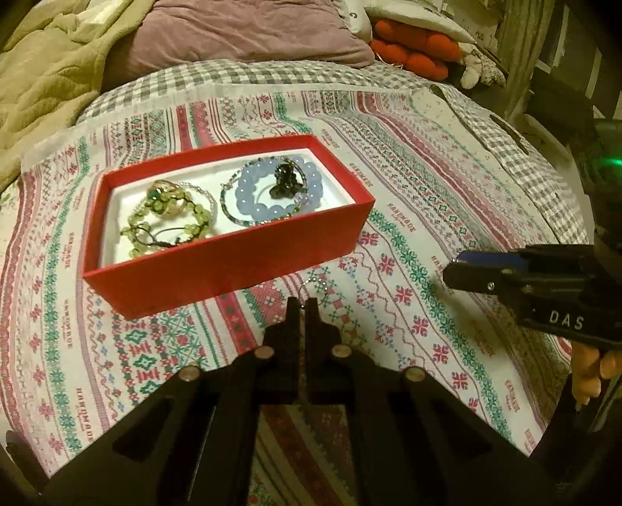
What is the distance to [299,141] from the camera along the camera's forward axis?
7.59 inches

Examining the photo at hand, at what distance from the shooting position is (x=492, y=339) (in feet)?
0.49

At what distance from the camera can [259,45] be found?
17.48 inches

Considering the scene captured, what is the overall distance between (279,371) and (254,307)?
79 mm

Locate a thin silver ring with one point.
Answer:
(316, 287)

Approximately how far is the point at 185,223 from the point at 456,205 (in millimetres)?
291

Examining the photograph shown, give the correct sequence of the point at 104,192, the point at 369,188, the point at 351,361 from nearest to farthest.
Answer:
the point at 351,361
the point at 104,192
the point at 369,188

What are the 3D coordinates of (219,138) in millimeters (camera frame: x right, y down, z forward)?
(-102, -135, 268)

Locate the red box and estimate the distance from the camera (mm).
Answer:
(233, 269), 135 mm

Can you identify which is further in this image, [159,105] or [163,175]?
[159,105]

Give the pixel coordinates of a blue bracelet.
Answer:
(268, 195)

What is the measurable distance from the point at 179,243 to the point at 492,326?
25.9 centimetres

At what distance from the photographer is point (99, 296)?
5.00 inches

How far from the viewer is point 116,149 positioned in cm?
23.5

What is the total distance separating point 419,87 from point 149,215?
0.72 meters

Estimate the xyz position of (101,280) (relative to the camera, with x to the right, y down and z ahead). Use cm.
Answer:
(-10.3, 1.7, 9.0)

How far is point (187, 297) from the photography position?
0.14 m

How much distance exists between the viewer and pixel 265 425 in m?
0.11

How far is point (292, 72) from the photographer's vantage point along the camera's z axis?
1.230 feet

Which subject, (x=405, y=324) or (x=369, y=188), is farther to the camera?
(x=369, y=188)
